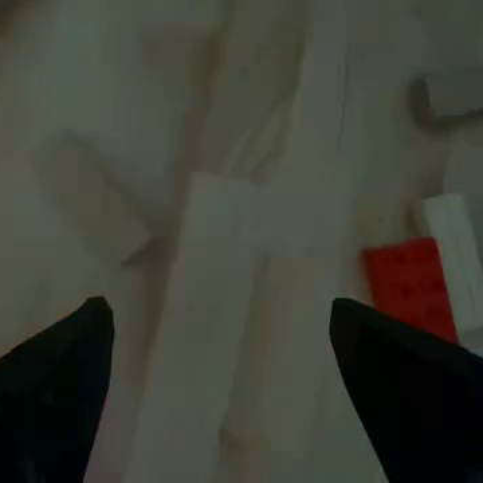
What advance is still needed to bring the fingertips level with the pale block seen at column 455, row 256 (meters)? 0.116 m
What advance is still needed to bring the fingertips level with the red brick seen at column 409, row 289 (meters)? 0.107 m
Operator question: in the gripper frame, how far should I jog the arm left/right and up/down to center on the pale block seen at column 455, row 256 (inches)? right: 5.1 in / down: 1.1 in
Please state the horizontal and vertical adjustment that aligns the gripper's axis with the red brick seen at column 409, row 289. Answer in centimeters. right: 10.5 cm / down: 4.3 cm
